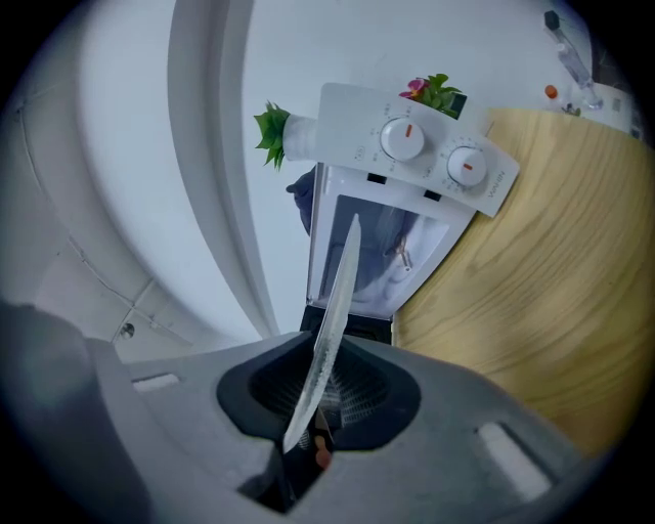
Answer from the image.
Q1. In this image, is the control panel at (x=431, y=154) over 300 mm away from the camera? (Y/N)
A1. N

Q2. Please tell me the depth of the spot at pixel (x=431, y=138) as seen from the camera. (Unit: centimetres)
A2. Somewhere near 11.6 cm.

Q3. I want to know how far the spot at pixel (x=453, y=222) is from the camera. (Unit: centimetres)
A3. Its depth is about 19.2 cm.

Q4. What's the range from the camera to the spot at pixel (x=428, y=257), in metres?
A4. Its depth is about 0.247 m.

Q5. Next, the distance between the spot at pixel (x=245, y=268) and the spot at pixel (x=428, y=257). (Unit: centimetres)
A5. It's about 96.4 cm.

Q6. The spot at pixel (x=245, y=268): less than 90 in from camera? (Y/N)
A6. Y

